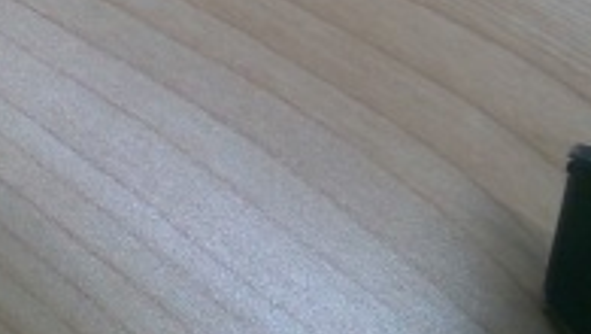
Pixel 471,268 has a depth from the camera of 4.2 inches.
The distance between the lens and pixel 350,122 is 4.5 inches.
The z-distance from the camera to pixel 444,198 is 4.4 inches.
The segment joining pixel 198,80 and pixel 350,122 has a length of 1.0 inches.
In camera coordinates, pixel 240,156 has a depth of 4.2 inches.
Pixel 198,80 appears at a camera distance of 4.4 inches.
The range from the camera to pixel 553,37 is 5.0 inches.
